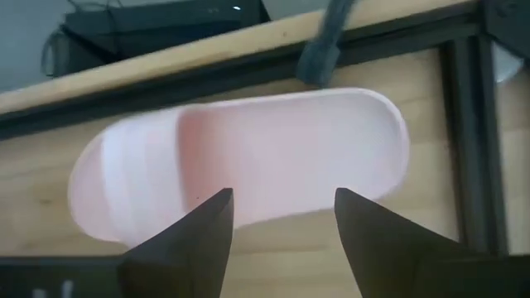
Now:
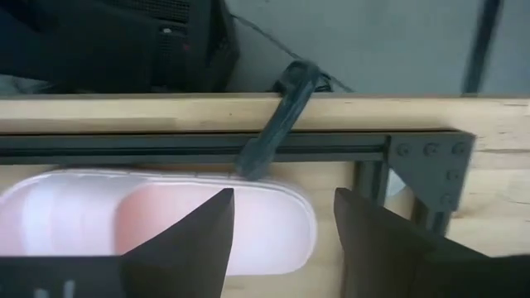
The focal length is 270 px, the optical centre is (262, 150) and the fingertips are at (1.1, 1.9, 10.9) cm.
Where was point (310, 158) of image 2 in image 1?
[383, 52]
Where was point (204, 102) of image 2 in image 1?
[258, 29]
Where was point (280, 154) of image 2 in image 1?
[345, 51]
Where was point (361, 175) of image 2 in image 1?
[453, 63]
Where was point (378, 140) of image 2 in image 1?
[467, 7]
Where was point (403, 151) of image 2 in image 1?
[507, 8]
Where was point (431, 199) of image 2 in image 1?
out of view
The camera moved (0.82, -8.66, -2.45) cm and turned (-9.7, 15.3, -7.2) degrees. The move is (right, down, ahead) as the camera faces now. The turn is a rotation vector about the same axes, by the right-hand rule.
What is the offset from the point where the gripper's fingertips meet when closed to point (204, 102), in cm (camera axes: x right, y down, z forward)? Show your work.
Match in image 1: (258, 29)
Lens distortion: small
Without the rotation = (258, 29) rotated by (9.7, -15.3, 7.2) degrees = (201, -41)
Parallax in y = -41 - 102 = -143 px
Pixels from centre = -41 - 150 = -191 px
Depth = (focal length * move down - pixels from centre * move ahead) / parallax = (270 * (-8.66) - (-191) * (-2.45)) / (-143) = (-2338.2 - 467.95) / (-143) = -2806.15 / (-143) = 19.6 cm
Right of the camera = (x - centre x) * depth / focal length = (204 - 262) * 19.6 / 270 = -4.2 cm
Down from the camera = (y - centre y) * depth / focal length = (102 - 150) * 19.6 / 270 = -3.5 cm
From the fingertips = (right, down, depth) - fingertips = (-4.2, -3.5, 19.6) - (1.1, 1.9, 10.9) = (-5.3, -5.4, 8.7) cm
Between the fingers? no
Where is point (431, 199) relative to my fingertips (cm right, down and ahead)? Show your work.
Match in image 1: out of view, so can't triangulate
Depth by eye ≈ 21.6 cm
Right of the camera ≈ 13.7 cm
Down from the camera ≈ 4.0 cm
From the fingertips = (right, down, depth) - fingertips = (13.7, 4.0, 21.6) - (1.1, 1.9, 10.9) = (12.6, 2.1, 10.7) cm
Between the fingers? no
